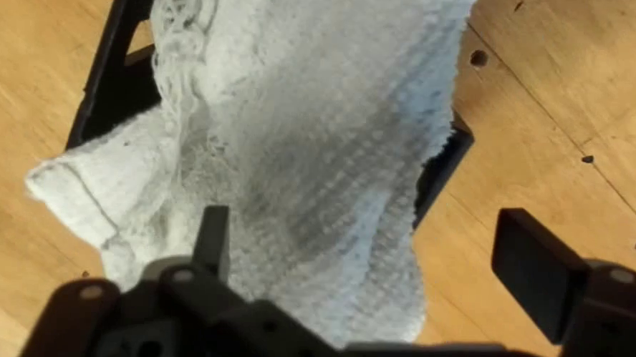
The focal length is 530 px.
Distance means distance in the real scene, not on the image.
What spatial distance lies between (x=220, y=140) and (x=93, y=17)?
0.614 ft

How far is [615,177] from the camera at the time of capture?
0.33 metres

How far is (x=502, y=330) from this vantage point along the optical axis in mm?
380

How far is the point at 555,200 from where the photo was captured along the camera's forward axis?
34.0cm

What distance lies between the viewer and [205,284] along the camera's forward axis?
11.3cm

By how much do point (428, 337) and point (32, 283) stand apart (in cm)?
29.5

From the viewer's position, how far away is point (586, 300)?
0.356ft

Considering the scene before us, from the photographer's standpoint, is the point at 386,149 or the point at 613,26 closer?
the point at 386,149

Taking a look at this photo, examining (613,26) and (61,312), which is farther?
(613,26)

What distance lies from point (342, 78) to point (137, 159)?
9.1cm

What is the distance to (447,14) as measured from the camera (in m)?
0.14

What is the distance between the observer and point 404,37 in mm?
142

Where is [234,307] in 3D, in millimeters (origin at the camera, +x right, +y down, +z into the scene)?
(-16, 24, 99)

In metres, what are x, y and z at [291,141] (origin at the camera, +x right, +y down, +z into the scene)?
(-0.008, -0.011, 0.160)

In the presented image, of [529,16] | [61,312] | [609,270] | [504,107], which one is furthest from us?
[504,107]

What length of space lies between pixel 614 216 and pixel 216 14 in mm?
288

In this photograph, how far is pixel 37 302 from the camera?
390 mm

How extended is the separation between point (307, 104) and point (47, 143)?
0.26 meters

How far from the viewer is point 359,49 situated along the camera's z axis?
0.480 ft

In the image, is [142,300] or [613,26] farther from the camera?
[613,26]

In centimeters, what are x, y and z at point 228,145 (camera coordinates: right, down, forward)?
(-3.0, -1.1, 17.3)

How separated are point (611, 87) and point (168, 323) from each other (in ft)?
0.96

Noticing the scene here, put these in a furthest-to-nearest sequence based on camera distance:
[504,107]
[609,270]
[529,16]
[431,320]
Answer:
[431,320] > [504,107] > [529,16] > [609,270]
